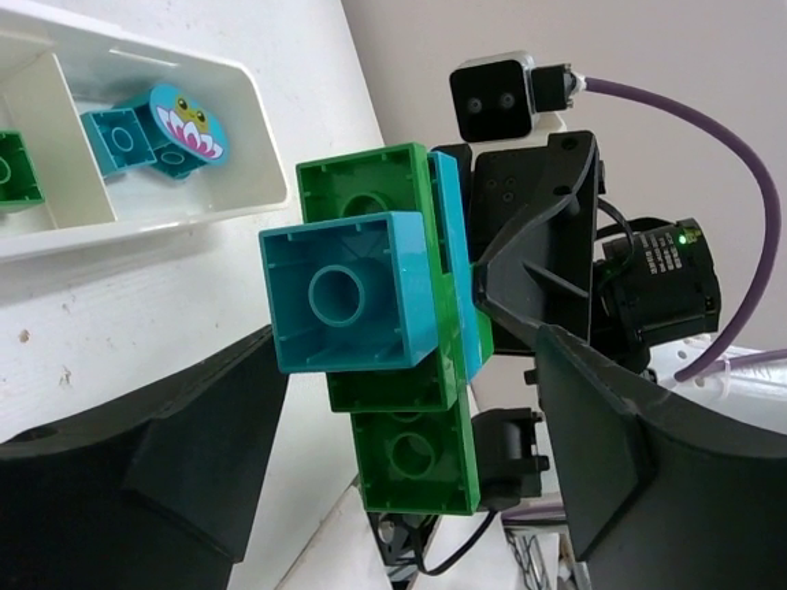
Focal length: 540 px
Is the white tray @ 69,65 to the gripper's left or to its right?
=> My answer: left.
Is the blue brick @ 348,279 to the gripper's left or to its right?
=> My answer: left.
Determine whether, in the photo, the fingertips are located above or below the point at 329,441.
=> In the photo, the fingertips are above the point at 329,441.
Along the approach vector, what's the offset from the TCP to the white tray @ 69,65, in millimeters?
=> 161 millimeters along the approach axis.
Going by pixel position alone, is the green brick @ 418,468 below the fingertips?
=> Yes.
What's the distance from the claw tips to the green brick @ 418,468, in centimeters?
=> 3.5 centimeters from the fingertips.
